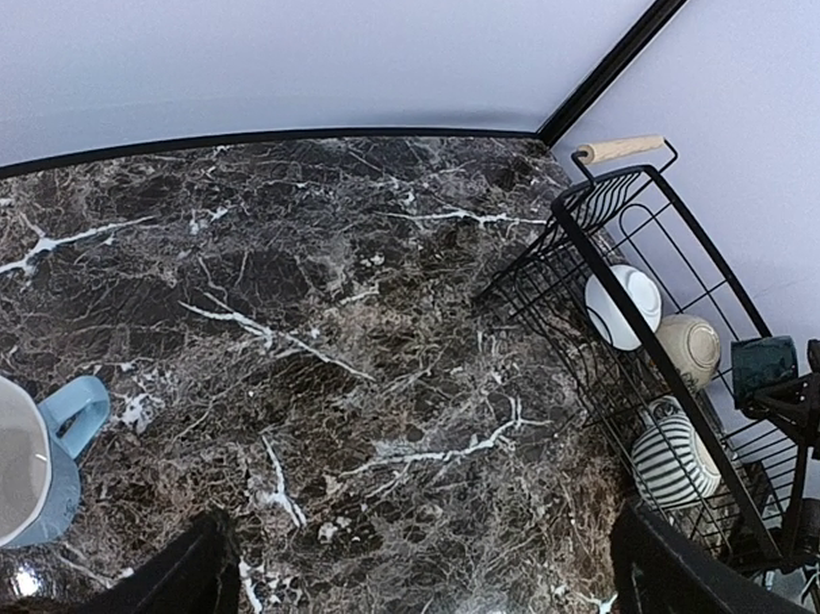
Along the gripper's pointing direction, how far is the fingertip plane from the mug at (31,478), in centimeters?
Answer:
8.0
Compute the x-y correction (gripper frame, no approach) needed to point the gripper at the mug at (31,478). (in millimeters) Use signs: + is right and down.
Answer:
-252, 110
